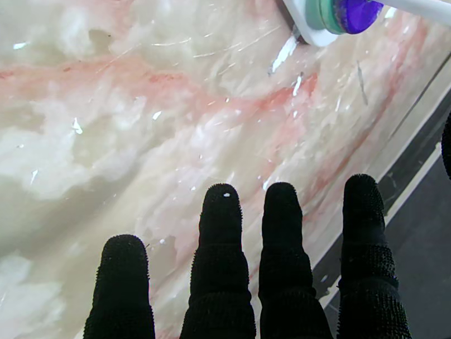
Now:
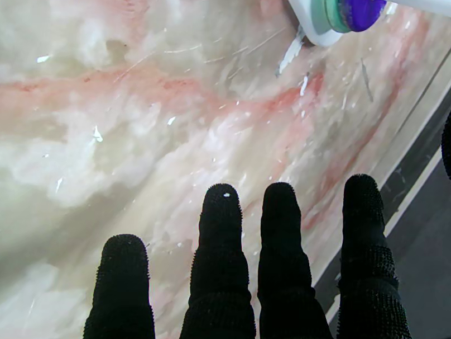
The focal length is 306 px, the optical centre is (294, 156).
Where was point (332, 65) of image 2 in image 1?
[327, 66]
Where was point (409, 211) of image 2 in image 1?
[398, 216]
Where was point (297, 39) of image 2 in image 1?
[291, 38]
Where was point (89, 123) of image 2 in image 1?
[68, 114]
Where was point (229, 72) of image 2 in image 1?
[219, 68]
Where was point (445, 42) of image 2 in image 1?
[443, 49]
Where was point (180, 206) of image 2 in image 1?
[164, 202]
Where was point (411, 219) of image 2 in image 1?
[400, 224]
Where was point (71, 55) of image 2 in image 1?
[51, 43]
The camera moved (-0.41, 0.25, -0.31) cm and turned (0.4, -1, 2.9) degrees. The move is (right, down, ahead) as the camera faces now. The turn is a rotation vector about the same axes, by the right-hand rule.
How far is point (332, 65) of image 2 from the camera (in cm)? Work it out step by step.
Match in image 1: (327, 66)
Lens distortion: small
Corrected for the turn = (327, 66) rotated by (-0.4, 1, -2.9) degrees = (328, 66)
Parallax in x = 328 - 332 = -4 px, too small to triangulate
Depth by eye ≈ 27.3 cm
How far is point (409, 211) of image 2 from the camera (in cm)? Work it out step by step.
Match in image 1: (398, 216)
Lens distortion: small
Corrected for the turn = (398, 216) rotated by (-0.4, 1, -2.9) degrees = (407, 213)
Parallax in x = 407 - 409 = -2 px, too small to triangulate
Depth by eye ≈ 53.6 cm
